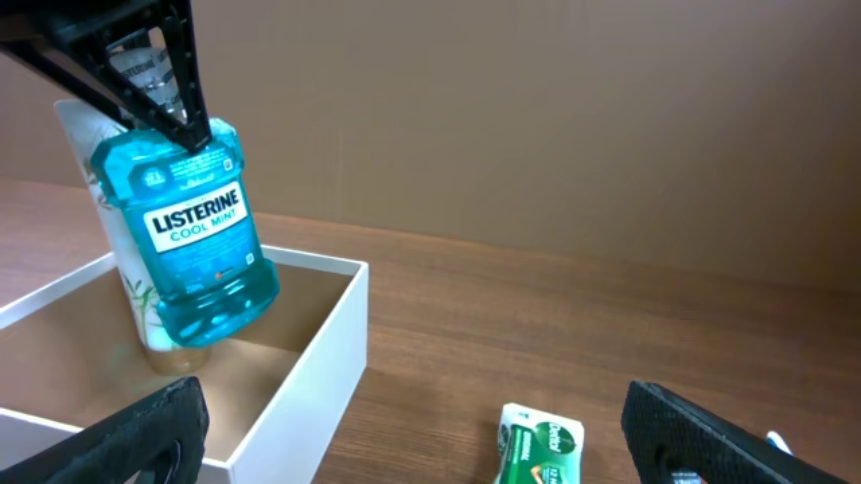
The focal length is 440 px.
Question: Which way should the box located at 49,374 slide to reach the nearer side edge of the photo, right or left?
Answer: left

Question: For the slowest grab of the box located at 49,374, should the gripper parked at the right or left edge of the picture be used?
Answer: right

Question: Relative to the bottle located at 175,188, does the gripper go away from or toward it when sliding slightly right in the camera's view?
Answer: away from

